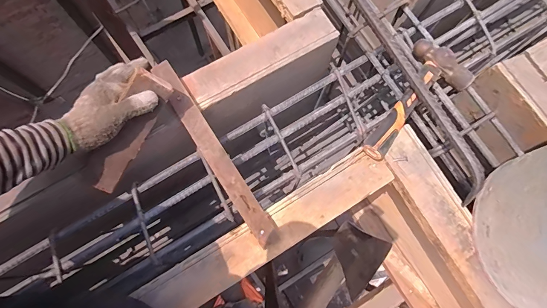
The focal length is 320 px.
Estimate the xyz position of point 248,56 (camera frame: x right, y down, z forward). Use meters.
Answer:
(-0.045, -0.173, 0.574)

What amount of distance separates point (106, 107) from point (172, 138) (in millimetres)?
134

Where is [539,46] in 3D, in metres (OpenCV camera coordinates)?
(0.480, -0.194, 0.581)

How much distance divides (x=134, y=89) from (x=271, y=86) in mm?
255

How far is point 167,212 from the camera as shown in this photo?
0.89 meters

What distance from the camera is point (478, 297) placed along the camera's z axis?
0.49 meters

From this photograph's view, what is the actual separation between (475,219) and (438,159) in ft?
0.41

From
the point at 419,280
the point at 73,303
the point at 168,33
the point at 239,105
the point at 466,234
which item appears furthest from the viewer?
the point at 168,33

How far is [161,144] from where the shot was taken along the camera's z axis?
22.39 inches

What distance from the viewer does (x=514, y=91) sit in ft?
1.88

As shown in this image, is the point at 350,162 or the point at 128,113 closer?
the point at 128,113

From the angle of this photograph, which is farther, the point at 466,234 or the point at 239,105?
the point at 239,105

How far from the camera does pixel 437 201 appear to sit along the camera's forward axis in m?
0.52

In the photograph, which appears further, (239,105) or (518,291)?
(239,105)

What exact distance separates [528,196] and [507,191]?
4.5 cm

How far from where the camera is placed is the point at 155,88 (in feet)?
1.53

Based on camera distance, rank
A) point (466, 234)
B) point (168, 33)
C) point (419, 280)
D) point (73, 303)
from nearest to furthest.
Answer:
point (73, 303), point (466, 234), point (419, 280), point (168, 33)

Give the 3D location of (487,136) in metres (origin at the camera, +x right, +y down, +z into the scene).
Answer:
(0.447, -0.037, 0.672)

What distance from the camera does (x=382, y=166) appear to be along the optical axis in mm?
535

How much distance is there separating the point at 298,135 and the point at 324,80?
0.31m

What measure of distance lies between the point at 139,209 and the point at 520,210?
1.840 feet

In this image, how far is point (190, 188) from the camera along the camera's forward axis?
0.57 meters

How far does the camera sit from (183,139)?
0.58 m
